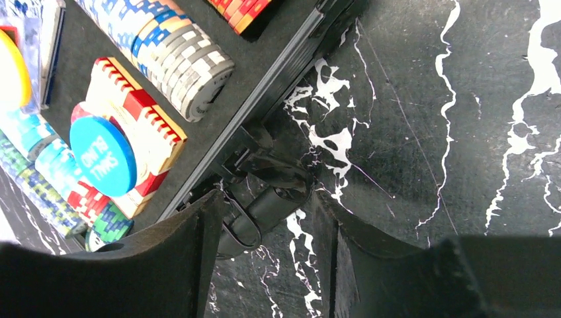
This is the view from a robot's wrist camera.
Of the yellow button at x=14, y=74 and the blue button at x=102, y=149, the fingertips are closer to the blue button.
